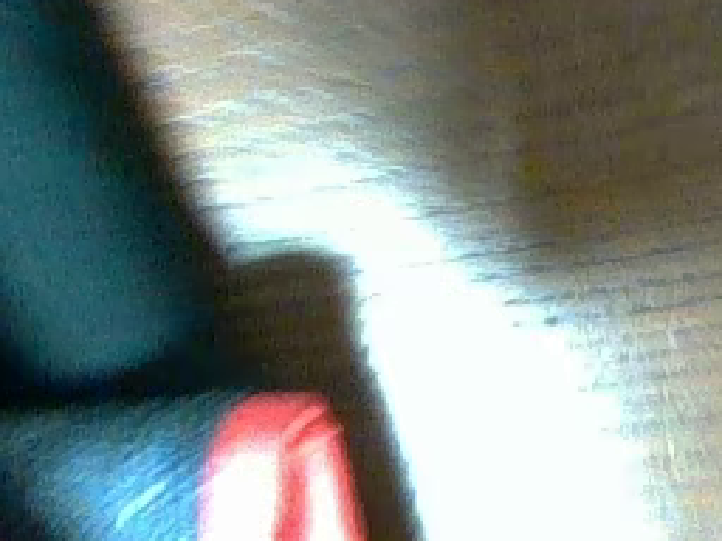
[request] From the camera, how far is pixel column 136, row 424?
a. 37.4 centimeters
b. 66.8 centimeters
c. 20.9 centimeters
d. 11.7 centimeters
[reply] d.
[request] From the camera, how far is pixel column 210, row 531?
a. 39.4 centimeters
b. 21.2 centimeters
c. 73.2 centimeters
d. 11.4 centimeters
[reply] d.
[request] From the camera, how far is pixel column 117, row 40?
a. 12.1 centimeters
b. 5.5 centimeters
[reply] a.
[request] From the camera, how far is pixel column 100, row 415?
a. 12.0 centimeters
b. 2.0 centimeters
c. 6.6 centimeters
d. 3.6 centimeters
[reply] a.
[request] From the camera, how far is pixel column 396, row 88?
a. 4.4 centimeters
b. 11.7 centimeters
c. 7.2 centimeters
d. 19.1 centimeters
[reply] b.
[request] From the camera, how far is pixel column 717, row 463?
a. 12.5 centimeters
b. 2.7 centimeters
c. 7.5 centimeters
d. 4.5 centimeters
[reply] a.
